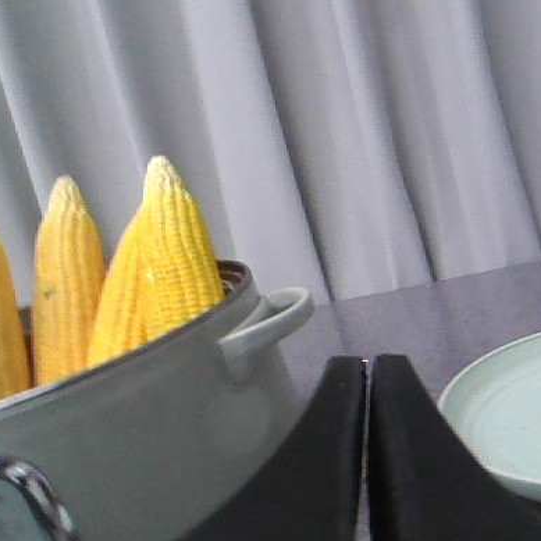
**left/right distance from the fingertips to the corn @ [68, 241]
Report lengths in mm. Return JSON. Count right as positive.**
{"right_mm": -198}

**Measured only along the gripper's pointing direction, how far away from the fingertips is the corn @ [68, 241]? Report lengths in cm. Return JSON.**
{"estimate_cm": 33.3}

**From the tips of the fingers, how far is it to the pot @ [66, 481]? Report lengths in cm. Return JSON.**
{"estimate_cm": 22.3}

